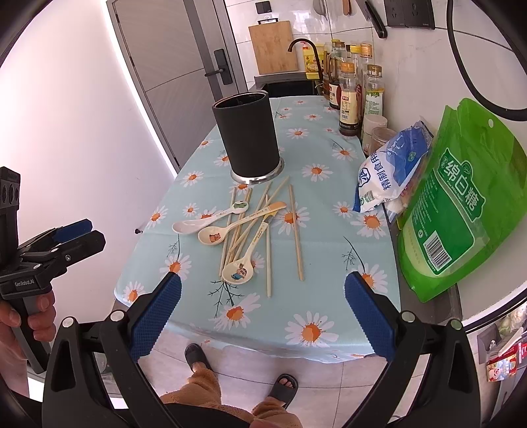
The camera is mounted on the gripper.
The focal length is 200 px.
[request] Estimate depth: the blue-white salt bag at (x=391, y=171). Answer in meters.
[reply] about 0.275 m
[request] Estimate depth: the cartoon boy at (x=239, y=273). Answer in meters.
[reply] about 0.284 m
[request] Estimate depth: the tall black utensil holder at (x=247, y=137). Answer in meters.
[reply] about 0.340 m
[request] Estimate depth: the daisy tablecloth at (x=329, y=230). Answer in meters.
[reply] about 0.304 m
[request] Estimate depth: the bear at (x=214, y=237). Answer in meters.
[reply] about 0.338 m
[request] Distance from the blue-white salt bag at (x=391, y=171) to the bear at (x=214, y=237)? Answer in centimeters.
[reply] about 31.8 cm
